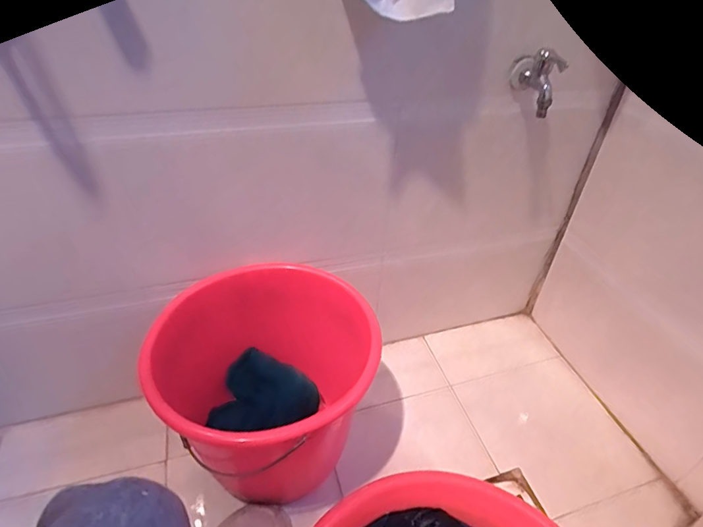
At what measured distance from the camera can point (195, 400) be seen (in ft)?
2.571

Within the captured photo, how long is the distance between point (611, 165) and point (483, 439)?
61.9cm

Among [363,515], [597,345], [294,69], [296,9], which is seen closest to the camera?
[296,9]

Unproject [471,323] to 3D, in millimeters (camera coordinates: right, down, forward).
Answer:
(318, 158, 1141)

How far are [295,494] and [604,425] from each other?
2.221 feet

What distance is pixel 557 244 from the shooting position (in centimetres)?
103.0

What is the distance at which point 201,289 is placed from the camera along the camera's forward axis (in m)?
0.741

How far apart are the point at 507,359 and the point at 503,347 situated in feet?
0.116

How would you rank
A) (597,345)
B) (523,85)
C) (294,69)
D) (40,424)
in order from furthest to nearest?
(597,345), (40,424), (523,85), (294,69)

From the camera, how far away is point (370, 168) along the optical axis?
0.787 meters

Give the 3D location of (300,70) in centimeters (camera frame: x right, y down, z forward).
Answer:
(-7.3, -27.5, 61.2)

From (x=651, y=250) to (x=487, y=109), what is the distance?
0.428 m

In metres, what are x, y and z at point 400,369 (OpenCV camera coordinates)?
(0.116, 0.249, 1.014)

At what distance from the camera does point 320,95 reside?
707 millimetres

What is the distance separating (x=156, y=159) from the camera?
2.110 ft

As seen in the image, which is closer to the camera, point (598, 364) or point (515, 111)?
point (515, 111)

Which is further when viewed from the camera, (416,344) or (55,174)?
(416,344)

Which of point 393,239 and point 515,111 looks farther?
point 393,239

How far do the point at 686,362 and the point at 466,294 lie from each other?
0.445 metres

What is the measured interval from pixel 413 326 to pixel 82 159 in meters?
0.774

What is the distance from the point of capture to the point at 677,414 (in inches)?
31.79

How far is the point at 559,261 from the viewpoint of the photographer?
1.046 metres

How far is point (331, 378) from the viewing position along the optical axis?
83.8 cm
